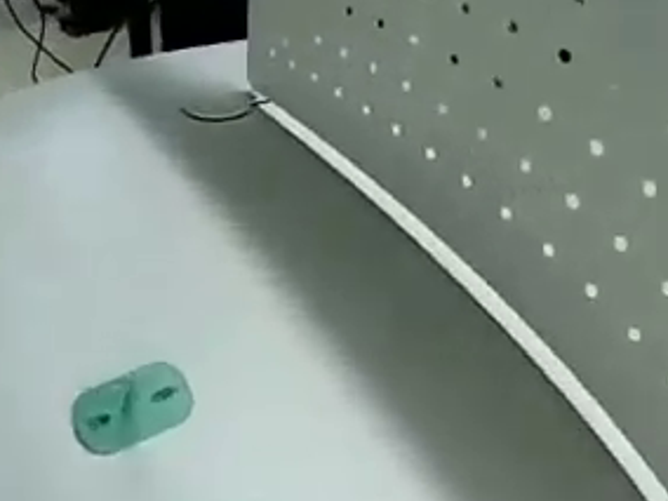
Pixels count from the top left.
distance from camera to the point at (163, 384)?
6.7 in

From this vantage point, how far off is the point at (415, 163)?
10.2 in

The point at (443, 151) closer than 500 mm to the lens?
Yep

